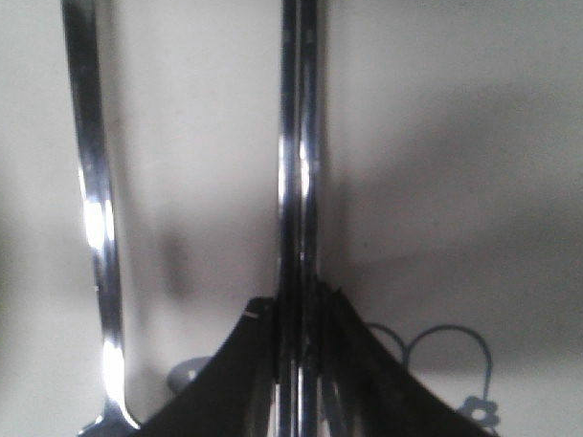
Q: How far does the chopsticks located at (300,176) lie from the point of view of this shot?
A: 0.116 m.
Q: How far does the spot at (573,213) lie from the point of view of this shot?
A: 0.115 m.
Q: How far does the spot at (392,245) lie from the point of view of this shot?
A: 0.121 m.
